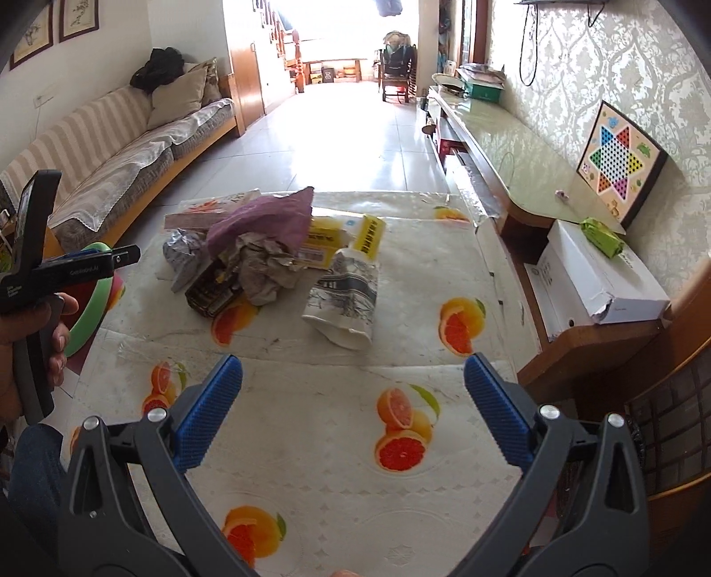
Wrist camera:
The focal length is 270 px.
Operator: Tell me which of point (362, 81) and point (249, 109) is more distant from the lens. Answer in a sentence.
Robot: Between point (362, 81) and point (249, 109), the greater distance from the camera belongs to point (362, 81).
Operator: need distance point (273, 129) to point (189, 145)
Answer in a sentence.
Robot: The Euclidean distance from point (273, 129) to point (189, 145) measures 0.89 m.
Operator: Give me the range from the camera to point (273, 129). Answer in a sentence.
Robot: The depth of point (273, 129) is 2.00 m.
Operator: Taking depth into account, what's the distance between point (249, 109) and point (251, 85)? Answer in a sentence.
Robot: distance from point (249, 109) to point (251, 85) is roughly 0.26 m
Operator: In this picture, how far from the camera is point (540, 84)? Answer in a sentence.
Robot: The range from the camera to point (540, 84) is 0.76 m.
